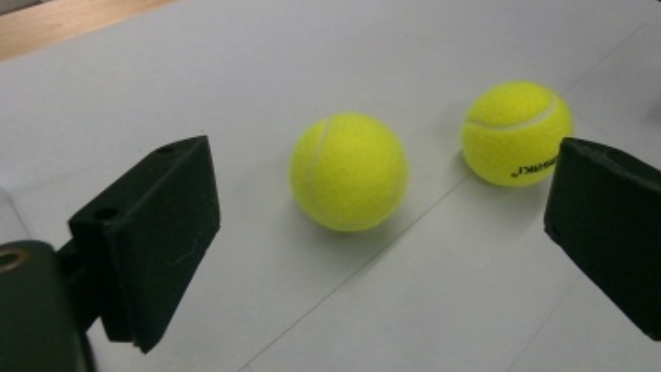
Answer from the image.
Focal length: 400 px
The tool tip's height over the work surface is 12.6 cm.
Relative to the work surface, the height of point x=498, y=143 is 4.5 cm.
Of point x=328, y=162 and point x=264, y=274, point x=264, y=274 is lower.
